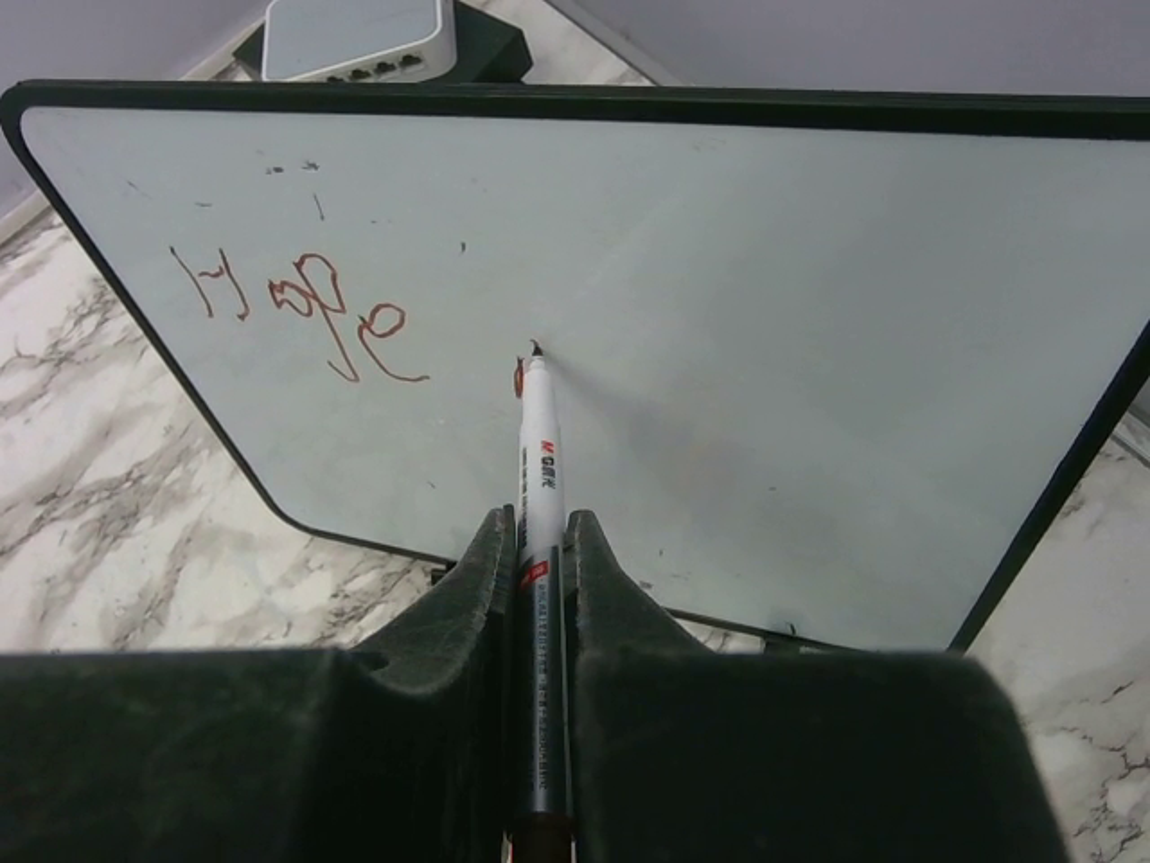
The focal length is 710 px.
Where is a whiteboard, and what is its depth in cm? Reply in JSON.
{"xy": [836, 346], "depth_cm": 17.1}
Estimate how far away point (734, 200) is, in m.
0.150
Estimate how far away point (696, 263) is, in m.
0.164
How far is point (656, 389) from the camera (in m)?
0.199
